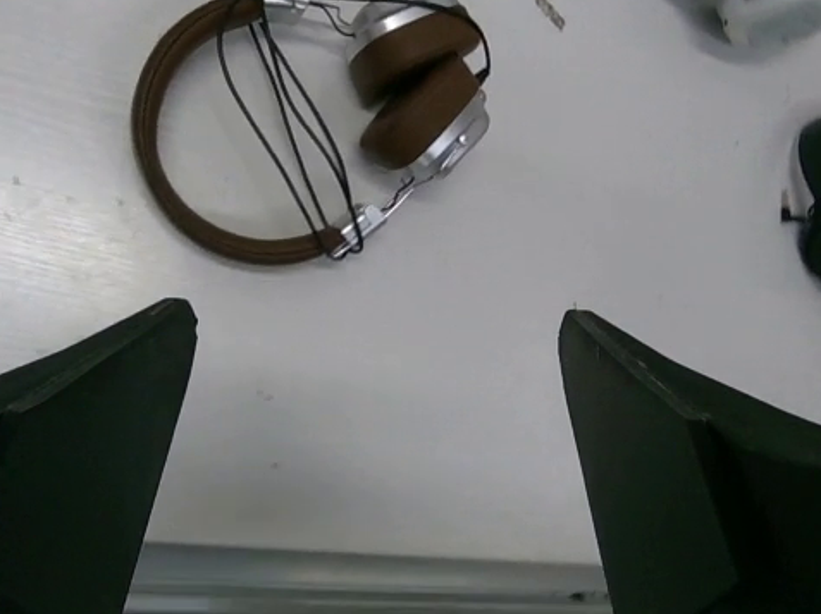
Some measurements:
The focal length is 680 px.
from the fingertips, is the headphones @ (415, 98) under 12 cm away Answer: nope
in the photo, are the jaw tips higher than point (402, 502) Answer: yep
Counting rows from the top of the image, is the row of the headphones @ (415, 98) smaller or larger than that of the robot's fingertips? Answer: smaller
